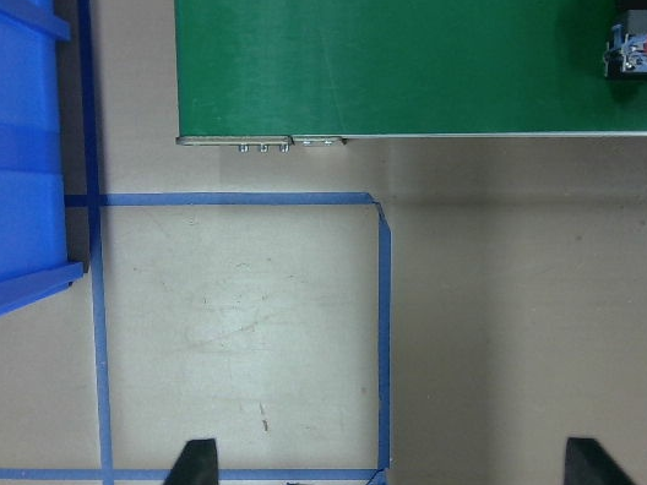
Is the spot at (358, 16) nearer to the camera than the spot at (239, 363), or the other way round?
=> The spot at (358, 16).
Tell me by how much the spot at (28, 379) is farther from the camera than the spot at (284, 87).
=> Roughly 10.7 cm.
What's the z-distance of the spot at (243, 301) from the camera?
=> Roughly 48.1 cm.
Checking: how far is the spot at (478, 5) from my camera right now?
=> Roughly 37.8 cm.
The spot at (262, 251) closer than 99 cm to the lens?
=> Yes.
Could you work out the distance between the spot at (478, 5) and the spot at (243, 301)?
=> Roughly 29.0 cm.
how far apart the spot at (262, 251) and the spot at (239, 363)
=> Roughly 9.8 cm.
